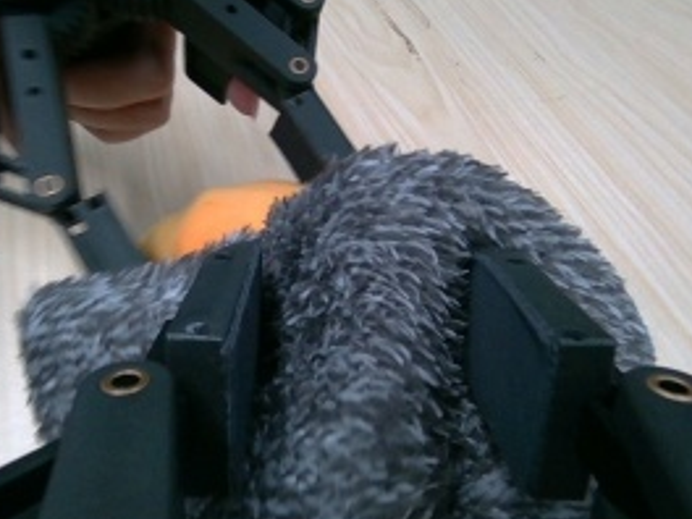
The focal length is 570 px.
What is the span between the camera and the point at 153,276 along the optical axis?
0.095 meters

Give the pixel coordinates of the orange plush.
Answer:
[216, 221]

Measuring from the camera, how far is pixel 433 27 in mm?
402

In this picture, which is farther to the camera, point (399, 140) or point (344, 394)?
point (399, 140)

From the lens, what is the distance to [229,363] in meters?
0.068

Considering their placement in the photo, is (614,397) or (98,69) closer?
(614,397)

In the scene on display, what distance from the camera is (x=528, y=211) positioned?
99 mm

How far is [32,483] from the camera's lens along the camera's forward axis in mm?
62

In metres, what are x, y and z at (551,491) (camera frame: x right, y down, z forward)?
(0.025, 0.029, 0.073)

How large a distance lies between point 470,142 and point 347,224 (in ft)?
0.832

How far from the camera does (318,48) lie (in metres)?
0.374

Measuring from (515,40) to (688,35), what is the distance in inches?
5.16

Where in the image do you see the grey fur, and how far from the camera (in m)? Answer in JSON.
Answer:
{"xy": [381, 273], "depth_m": 0.085}

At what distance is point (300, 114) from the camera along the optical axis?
14.8cm

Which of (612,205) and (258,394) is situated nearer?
(258,394)

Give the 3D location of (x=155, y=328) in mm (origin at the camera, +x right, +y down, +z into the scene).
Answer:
(-31, 11, 90)

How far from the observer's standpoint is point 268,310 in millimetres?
90

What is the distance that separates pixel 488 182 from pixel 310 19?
3.37 inches

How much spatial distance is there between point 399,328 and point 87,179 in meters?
0.251
